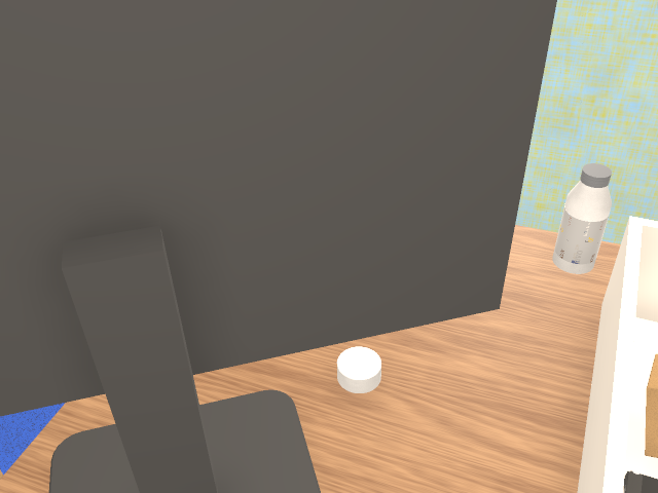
1. how much deeper in the frame is the point at (625, 161) than the cylinder at (359, 370)
No need to be exact. Spell it out.
thirty-nine centimetres
2. Looking at this photo, what's the depth of the bottle at (584, 221)? No need to be exact. Spell it out.
seventy-three centimetres
3. Which has the lower depth value, the point at (551, 98) or the point at (21, 297)?
the point at (21, 297)
4. Depth reading at the point at (141, 414)? No need to be exact. Spell it out.
forty-five centimetres
5. How far does the point at (437, 113) lie from the point of view of this shot? No need to be exact. Spell it out.
forty centimetres
6. Can you tell how far the point at (464, 262) is from the camera? No need to be exact. Spell it out.
forty-eight centimetres
7. The point at (547, 149) — depth? No need to be exact. Spell it out.
one hundred six centimetres
